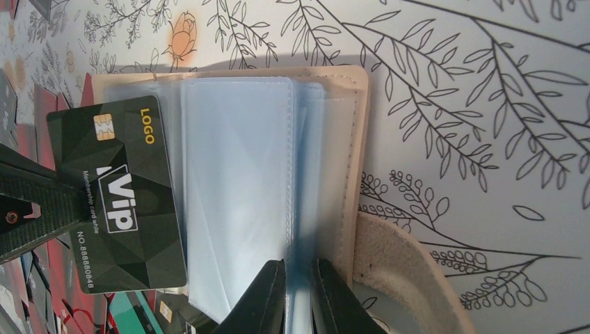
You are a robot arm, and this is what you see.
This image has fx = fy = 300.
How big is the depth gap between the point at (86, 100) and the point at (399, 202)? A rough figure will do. roughly 109 mm
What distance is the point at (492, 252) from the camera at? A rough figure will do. roughly 70 mm
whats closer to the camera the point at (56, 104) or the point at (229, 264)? the point at (229, 264)
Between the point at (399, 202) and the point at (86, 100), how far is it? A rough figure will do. roughly 204 mm
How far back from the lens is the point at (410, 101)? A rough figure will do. roughly 77 mm
